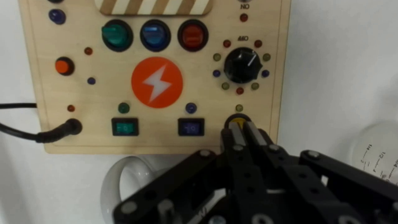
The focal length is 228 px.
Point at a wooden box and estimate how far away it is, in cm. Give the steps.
Location: (158, 128)
Edge pixels: (32, 77), (282, 77)
Apparent span = 282 − 32 = 250 px
Actual span ≈ 19.7 cm
Distance = focal length × actual span / apparent span = 228 × 19.7 / 250 = 18.0 cm
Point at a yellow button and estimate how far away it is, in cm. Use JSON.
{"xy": [238, 120], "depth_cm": 18.0}
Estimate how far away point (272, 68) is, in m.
0.173
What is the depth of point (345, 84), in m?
0.201
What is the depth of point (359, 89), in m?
0.202
